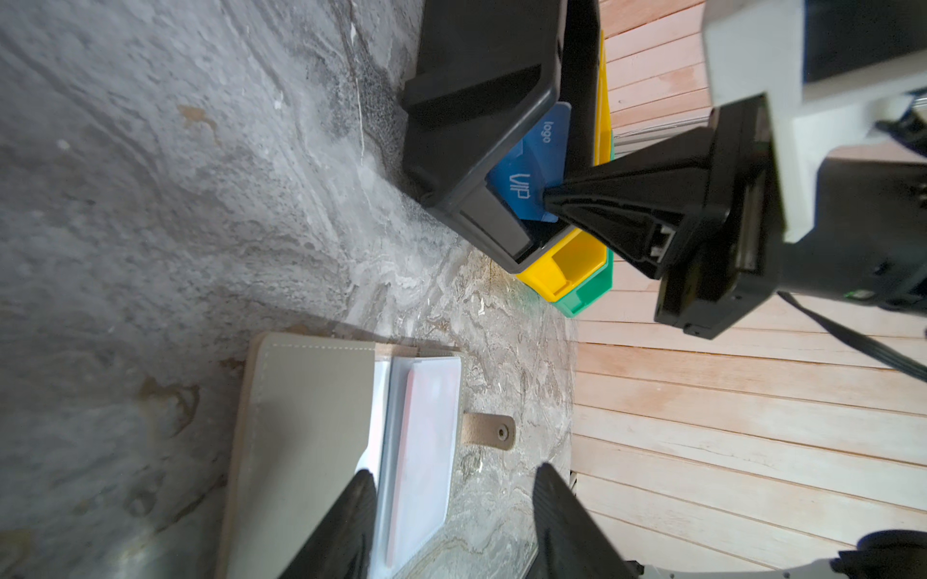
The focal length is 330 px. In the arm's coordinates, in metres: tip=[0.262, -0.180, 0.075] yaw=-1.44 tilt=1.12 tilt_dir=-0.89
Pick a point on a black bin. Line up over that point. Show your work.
Black bin: at (482, 75)
Going straight down, the gripper lands at: (323, 447)
Offset right in the image ≈ 0.043 m
Offset up in the image ≈ 0.141 m
Image right, in the arm's axes = (cos(yaw), sin(yaw)) = (cos(-1.44), sin(-1.44)) = (0.130, -0.991)
Image up, in the arm's axes = (-sin(yaw), cos(yaw)) = (0.991, 0.130)
Move = offset right × image right + offset up × image up = 0.043 × (0.130, -0.991) + 0.141 × (0.991, 0.130) = (0.145, -0.024) m
Goal = tip + move = (0.262, -0.180) + (0.145, -0.024) = (0.407, -0.204) m
Distance to move = √(0.145² + (-0.024)²) = 0.147 m
Lined up before moving (within 0.02 m)? 0.147 ≥ 0.02, so no
